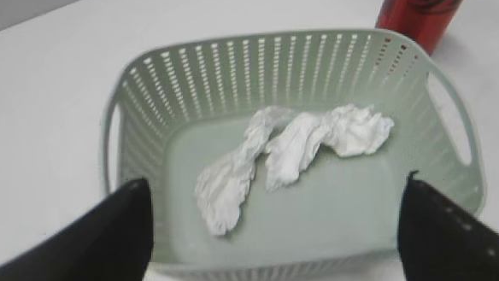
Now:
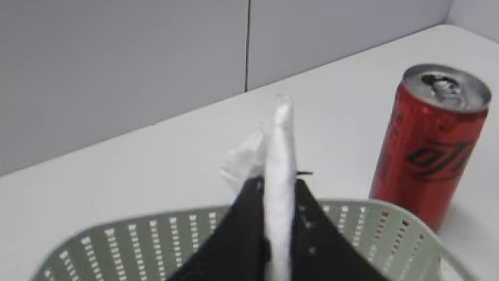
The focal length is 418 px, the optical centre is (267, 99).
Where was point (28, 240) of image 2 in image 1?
[87, 65]
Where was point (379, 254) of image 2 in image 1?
[380, 72]
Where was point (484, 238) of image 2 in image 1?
[470, 63]
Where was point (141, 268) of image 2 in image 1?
[190, 83]
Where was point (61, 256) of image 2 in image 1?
[131, 72]
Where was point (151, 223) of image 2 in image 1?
[197, 48]
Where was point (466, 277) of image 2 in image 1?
[446, 85]
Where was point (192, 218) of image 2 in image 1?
[229, 44]
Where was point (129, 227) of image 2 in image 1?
[180, 51]
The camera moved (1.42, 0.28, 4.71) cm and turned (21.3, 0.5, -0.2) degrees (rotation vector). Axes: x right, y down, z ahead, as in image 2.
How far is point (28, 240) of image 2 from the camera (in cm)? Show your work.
In image 1: (87, 65)
Lens distortion: small
Corrected for the turn = (87, 65) rotated by (-21.3, -0.5, 0.2) degrees = (75, 224)
Disparity in x = 75 - 28 = 47 px
Pixels from centre = 75 - 267 = -192 px
Depth = (focal length * move right - pixels from centre * move ahead) / disparity = (418 * 1.42 - (-192) * 4.71) / 47 = (593.56 - (-904.32)) / 47 = 1497.88 / 47 = 31.9 cm
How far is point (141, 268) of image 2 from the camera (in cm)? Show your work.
In image 1: (190, 83)
Lens distortion: small
Corrected for the turn = (190, 83) rotated by (-21.3, -0.5, 0.2) degrees = (181, 244)
Disparity in x = 181 - 141 = 40 px
Pixels from centre = 181 - 267 = -86 px
Depth = (focal length * move right - pixels from centre * move ahead) / disparity = (418 * 1.42 - (-86) * 4.71) / 40 = (593.56 - (-405.06)) / 40 = 998.62 / 40 = 25.0 cm
